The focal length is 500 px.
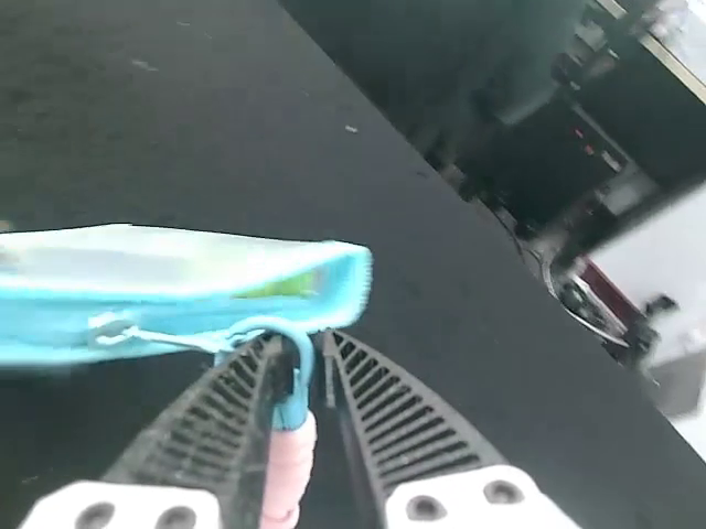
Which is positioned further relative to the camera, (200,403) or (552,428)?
(552,428)

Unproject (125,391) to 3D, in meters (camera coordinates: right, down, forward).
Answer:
(-0.125, 0.067, 0.265)

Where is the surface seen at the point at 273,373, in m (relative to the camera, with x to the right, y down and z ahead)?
(-0.020, 0.025, 0.114)

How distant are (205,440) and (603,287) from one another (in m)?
1.79

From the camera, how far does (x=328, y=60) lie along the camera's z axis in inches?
18.76

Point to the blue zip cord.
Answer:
[292, 412]

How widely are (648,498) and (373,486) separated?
0.40 m

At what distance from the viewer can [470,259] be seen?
42.6cm

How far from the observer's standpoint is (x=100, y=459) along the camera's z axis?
0.809 feet

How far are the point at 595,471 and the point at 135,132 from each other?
0.41 meters

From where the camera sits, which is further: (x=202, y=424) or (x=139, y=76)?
(x=139, y=76)

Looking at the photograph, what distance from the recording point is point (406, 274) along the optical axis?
387 mm

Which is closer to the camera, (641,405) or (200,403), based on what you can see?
(200,403)

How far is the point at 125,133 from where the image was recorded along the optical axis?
13.44 inches

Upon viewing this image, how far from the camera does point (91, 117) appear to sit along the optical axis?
1.104ft

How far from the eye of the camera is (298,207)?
1.227 ft

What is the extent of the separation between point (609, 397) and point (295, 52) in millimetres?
409

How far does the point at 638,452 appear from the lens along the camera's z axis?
1.305 feet
